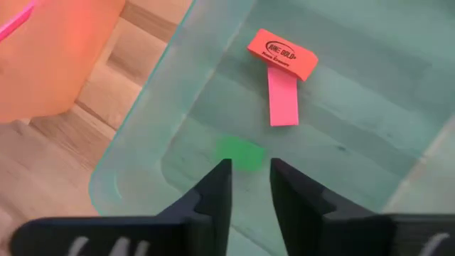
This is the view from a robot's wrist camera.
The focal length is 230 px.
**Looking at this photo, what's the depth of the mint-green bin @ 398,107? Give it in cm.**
From the viewpoint of this photo, the mint-green bin @ 398,107 is 16.9cm away.

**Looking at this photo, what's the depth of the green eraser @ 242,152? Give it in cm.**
From the viewpoint of this photo, the green eraser @ 242,152 is 18.9cm away.

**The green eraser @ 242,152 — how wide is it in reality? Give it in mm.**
The green eraser @ 242,152 has a width of 23mm.

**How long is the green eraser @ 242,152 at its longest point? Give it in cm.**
Measured along its longest side, the green eraser @ 242,152 is about 3.9cm.

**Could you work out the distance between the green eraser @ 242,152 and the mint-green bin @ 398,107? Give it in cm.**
The vector from the green eraser @ 242,152 to the mint-green bin @ 398,107 has a length of 12.2cm.

